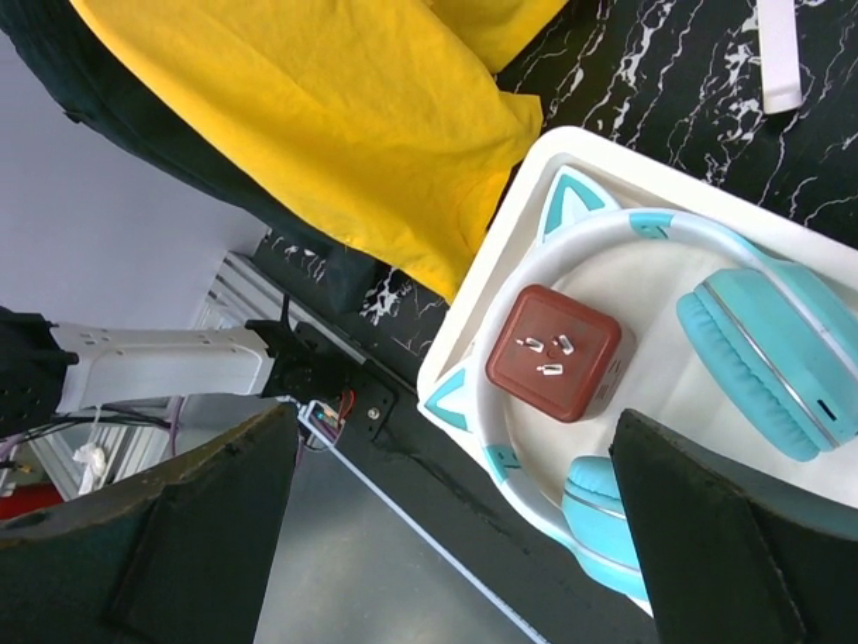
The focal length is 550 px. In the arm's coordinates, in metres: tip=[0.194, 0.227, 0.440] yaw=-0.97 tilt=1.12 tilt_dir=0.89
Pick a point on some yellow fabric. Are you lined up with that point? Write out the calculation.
Yellow fabric: at (368, 113)
Where the gripper would land if it went straight down: (686, 430)
Gap right in the image ~ -0.216 m
Gap up in the image ~ 0.281 m
Image right, in the arm's axes = (cos(yaw), sin(yaw)) = (cos(-0.97), sin(-0.97)) = (0.565, -0.825)
Image up, in the arm's axes = (-sin(yaw), cos(yaw)) = (0.825, 0.565)
Move = gap right * image right + gap up * image up = -0.216 * (0.565, -0.825) + 0.281 * (0.825, 0.565) = (0.110, 0.337) m
Goal = tip + move = (0.194, 0.227) + (0.110, 0.337) = (0.304, 0.564) m
Length of the move = sqrt(0.110**2 + 0.337**2) = 0.354 m
Lined up (within 0.02 m)? 0.354 >= 0.02, so no
